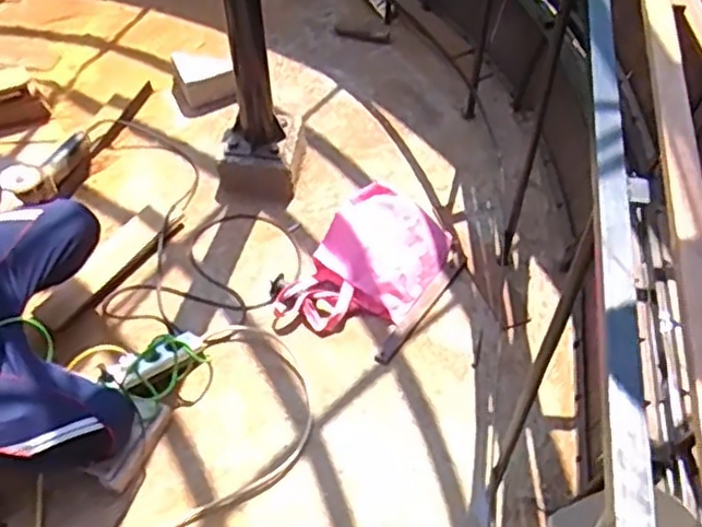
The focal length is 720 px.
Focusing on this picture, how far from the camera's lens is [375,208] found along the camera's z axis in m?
1.741

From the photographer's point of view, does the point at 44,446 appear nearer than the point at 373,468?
Yes

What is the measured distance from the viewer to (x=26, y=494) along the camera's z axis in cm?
140.6

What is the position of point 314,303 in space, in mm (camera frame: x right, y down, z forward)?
(-83, 92, 1657)

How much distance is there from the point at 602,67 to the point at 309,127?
128.3 centimetres

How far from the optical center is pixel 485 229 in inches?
72.52

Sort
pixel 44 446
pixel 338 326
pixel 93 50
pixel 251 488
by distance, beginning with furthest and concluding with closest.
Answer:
1. pixel 93 50
2. pixel 338 326
3. pixel 251 488
4. pixel 44 446

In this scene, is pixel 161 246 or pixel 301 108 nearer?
pixel 161 246

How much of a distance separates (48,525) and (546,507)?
95.4 cm

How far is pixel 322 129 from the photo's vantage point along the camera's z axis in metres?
2.095

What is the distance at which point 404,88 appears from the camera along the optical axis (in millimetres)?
2258

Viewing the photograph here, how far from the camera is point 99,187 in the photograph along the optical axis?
196.0 centimetres

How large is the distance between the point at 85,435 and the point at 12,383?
0.158 metres

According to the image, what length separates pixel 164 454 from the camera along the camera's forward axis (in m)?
1.446

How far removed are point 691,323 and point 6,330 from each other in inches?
49.35

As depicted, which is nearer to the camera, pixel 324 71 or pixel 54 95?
pixel 54 95

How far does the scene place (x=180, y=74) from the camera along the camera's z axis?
2135 millimetres

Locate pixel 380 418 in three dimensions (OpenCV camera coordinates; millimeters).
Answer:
(62, 325, 1504)

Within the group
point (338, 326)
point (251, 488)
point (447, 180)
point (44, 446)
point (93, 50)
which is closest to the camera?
point (44, 446)

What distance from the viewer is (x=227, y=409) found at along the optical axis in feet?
4.957

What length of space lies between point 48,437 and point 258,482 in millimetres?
396

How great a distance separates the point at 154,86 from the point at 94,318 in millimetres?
856

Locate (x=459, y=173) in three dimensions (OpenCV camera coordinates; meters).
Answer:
(0.304, -0.253, 2.006)
